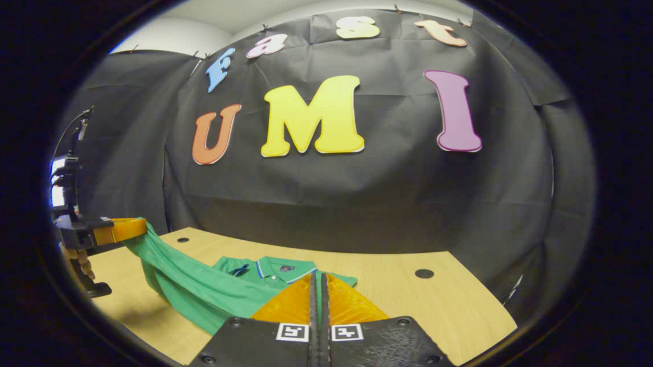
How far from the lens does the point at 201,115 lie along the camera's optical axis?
724 mm

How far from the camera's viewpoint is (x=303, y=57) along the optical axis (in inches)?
23.89

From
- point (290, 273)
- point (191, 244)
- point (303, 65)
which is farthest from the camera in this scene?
point (303, 65)

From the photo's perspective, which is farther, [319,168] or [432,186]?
[319,168]

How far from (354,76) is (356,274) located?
0.702 metres

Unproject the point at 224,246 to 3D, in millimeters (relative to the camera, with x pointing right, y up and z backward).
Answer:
(-377, -259, -567)

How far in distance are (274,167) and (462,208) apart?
626mm

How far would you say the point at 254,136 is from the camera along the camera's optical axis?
623 mm

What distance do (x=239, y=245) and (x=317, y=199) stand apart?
36.4 cm

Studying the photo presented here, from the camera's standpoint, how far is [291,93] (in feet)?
1.957

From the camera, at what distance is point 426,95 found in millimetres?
442

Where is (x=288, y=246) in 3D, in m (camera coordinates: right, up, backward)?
(-0.135, -0.255, -0.608)

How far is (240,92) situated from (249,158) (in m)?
0.393

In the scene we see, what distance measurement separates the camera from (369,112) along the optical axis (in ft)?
1.668

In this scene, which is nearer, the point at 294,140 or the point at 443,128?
the point at 443,128

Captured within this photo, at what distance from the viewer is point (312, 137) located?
1.841 feet

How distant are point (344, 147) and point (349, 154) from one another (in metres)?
0.031

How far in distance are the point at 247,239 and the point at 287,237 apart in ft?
0.611

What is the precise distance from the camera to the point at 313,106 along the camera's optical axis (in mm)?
566

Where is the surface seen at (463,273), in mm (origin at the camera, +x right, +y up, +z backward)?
(381, -267, -335)

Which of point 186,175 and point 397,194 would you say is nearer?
point 397,194

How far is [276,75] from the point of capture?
2.060 ft

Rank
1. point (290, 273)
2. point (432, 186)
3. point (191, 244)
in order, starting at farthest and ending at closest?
point (191, 244) → point (432, 186) → point (290, 273)
